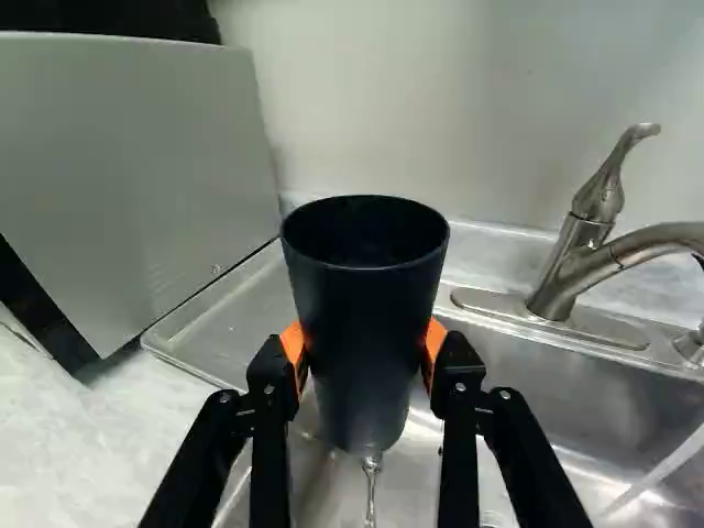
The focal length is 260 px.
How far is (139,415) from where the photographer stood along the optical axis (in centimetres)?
30.4

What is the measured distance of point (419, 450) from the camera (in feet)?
1.371

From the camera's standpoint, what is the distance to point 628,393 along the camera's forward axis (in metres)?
0.337

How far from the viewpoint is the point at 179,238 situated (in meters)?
0.342

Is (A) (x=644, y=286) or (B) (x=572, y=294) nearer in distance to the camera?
(B) (x=572, y=294)

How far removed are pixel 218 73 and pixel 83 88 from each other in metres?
0.162

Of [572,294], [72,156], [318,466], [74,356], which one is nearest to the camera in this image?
[72,156]

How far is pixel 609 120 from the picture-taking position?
1.075ft

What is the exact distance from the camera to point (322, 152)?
492 millimetres

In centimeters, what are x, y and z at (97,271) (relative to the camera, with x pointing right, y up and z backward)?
(-27.3, 0.2, -26.7)

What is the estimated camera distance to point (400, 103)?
405mm

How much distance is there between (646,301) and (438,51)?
0.483 metres

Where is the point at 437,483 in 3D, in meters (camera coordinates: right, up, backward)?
(0.112, -0.311, -0.384)

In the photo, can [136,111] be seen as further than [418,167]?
No

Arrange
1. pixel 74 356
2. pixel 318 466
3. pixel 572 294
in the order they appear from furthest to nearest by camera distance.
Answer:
pixel 318 466
pixel 572 294
pixel 74 356

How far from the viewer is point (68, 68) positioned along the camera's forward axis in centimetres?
21.0

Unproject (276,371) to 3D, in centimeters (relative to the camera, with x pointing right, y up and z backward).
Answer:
(-4.0, -4.6, -12.3)

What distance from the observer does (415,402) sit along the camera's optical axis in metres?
0.460

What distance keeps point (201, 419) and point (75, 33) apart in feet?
1.108

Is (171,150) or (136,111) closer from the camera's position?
(136,111)

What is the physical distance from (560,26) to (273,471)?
496 mm

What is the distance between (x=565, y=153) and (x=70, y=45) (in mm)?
555

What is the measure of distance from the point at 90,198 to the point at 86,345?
0.154 metres
